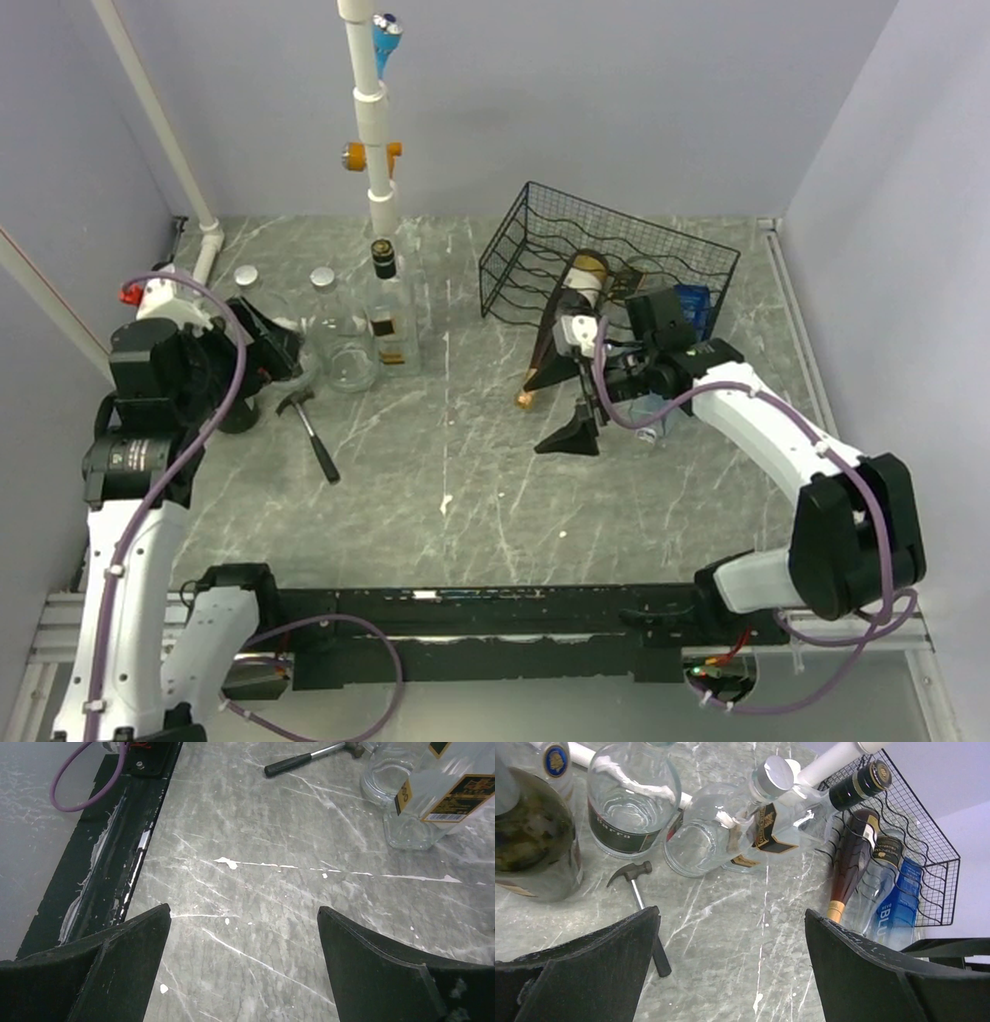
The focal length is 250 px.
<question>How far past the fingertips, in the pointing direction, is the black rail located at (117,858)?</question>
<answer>6.9 inches</answer>
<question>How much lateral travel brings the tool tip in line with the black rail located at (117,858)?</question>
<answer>left: 7.5 inches</answer>
